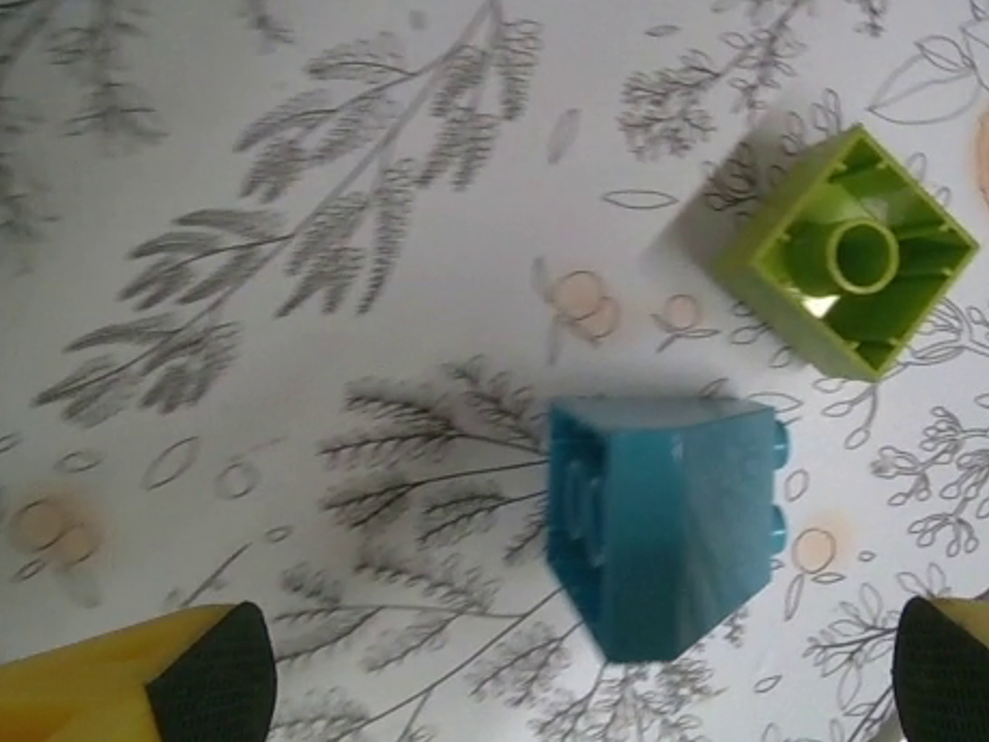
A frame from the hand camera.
Q: Would pulling the green brick at (850,248) toward the blue brick at (663,528) mean dragging it to the right in the image?
A: no
Q: Viewing this photo the right way up, on which side of the green brick at (850,248) does the blue brick at (663,528) appear: left or right?
A: left
